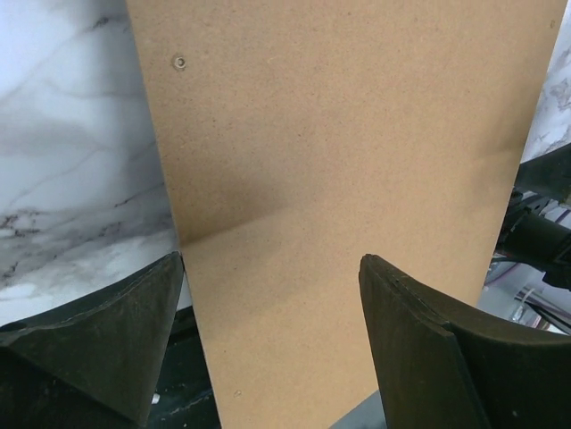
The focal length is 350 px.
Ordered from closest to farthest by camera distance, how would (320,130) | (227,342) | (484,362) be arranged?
(484,362), (320,130), (227,342)

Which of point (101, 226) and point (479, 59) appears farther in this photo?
point (479, 59)

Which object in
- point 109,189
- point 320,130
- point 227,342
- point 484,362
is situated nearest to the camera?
point 484,362

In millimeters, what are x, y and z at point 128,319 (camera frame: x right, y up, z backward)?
(-45, -28, -97)

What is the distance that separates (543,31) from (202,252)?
0.950 ft

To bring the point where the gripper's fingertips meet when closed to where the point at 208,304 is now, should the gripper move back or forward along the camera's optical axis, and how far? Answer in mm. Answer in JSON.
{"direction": "forward", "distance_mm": 26}

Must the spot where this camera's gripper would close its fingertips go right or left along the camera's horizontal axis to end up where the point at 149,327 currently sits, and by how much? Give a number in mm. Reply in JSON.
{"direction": "left", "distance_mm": 38}

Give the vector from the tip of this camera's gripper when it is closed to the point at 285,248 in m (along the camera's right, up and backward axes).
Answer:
(0.005, 0.002, -0.042)

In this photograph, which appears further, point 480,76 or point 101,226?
point 480,76

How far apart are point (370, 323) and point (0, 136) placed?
0.471 ft

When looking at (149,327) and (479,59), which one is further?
(479,59)

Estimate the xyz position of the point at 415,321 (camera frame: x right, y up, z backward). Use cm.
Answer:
(3.2, -2.5, -8.6)

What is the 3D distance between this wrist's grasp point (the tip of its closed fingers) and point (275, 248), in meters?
0.037

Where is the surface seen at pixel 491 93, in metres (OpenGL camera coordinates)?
(0.145, 0.089, -0.246)

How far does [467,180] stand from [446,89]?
0.301ft

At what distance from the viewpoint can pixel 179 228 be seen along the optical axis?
0.485 ft

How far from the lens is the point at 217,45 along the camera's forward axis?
0.127 meters

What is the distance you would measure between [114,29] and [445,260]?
298 mm

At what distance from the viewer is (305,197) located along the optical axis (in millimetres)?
184

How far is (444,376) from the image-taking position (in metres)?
0.072

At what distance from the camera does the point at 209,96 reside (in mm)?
133

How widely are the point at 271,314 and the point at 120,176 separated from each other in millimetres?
114

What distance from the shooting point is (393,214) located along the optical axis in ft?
0.778

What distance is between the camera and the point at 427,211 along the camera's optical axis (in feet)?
0.856

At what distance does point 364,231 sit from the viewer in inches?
8.89

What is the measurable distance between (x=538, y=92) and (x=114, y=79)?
321 mm

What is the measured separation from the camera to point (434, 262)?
0.301 m
